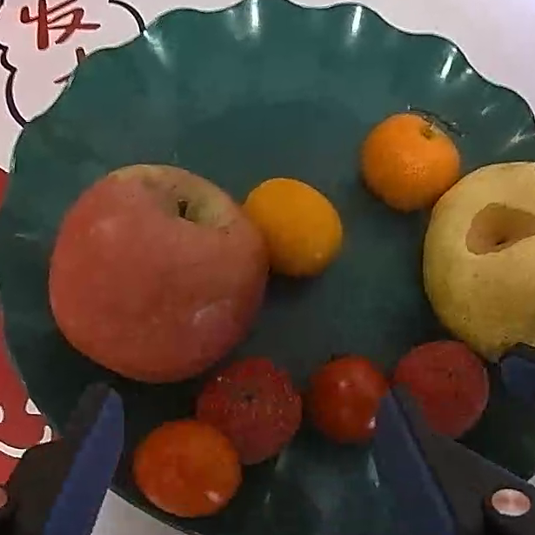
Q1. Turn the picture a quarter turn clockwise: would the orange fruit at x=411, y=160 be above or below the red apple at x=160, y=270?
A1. below

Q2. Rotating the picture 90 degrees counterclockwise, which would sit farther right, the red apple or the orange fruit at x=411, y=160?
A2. the red apple

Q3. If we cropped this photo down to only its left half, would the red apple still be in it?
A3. yes

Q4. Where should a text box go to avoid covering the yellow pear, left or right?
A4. left

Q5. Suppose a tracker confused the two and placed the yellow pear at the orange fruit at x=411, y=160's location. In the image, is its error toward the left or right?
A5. left

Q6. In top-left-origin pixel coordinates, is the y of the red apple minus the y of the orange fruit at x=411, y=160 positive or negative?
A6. positive

